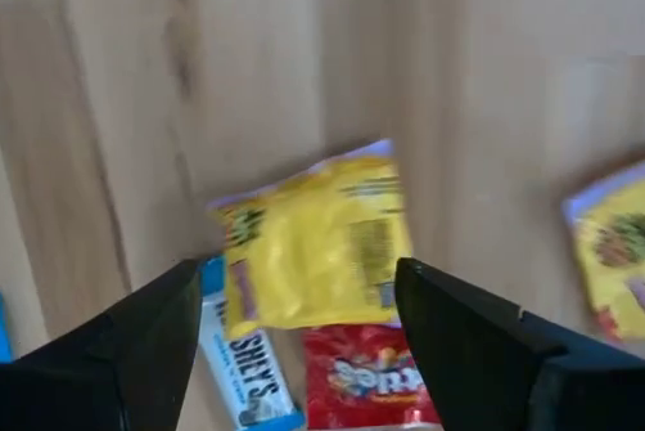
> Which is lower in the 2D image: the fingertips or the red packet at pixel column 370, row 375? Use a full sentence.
In the 2D image, the red packet at pixel column 370, row 375 appears lower than the fingertips.
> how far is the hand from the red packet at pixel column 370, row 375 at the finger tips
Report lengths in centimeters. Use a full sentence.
The distance separating the red packet at pixel column 370, row 375 from the fingertips is 9.3 cm.
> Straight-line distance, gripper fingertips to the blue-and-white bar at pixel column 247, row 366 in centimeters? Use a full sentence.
The distance separating the blue-and-white bar at pixel column 247, row 366 from the fingertips is 9.3 cm.
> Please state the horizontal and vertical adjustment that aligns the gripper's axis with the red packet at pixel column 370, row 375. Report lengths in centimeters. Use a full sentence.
In the end effector's frame, pointing the fingers straight at the red packet at pixel column 370, row 375 calls for a shift of 3.4 cm to the right and 7.4 cm down.
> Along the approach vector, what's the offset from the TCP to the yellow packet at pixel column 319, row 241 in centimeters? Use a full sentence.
The gripper's remaining advance to be level with the yellow packet at pixel column 319, row 241 is 4.0 cm.
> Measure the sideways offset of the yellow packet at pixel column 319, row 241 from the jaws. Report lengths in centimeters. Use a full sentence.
Measured left/right from the fingertips, the yellow packet at pixel column 319, row 241 sits 0.9 cm to the right.
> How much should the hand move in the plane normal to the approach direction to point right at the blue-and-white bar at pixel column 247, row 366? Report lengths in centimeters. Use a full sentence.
The sideways and vertical offset from the gripper's axis to the blue-and-white bar at pixel column 247, row 366 is 1.9 cm to the left and 7.5 cm down.
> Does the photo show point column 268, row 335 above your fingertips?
No.
